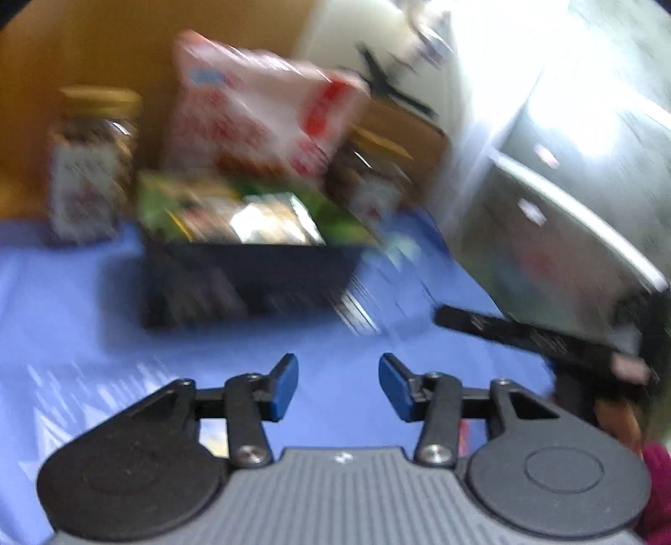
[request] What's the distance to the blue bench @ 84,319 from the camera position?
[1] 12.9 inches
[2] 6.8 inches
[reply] 2
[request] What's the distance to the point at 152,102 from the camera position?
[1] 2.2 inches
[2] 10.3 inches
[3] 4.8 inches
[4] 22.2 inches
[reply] 2
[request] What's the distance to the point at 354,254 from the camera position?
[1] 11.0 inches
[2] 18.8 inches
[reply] 1
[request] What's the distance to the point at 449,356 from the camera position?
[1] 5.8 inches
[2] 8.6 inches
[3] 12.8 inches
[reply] 3
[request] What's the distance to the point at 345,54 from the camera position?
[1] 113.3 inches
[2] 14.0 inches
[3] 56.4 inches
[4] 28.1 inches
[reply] 2
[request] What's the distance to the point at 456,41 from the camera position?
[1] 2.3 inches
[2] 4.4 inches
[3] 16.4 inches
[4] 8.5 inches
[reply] 3
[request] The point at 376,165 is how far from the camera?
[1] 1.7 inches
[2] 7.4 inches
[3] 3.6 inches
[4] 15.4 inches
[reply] 4
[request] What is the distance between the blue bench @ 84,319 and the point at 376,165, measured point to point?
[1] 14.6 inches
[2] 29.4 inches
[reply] 1
